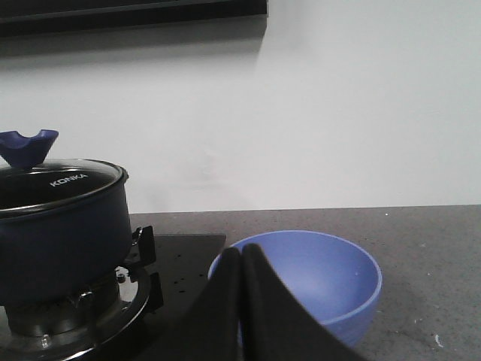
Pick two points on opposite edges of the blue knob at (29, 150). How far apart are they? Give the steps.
Actual size: about 3.2 cm
Endpoints: (29, 137), (29, 169)
Apparent size = 169 - 137 = 32 px
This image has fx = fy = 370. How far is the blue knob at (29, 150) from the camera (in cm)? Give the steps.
Depth = focal length * actual size / apparent size = 370 * 3.2 / 32 = 37.0 cm
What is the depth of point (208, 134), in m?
0.628
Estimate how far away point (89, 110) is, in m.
0.625
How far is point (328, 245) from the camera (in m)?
0.380
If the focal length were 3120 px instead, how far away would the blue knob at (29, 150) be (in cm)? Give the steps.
Depth = focal length * actual size / apparent size = 3120 * 3.2 / 32 = 312.0 cm
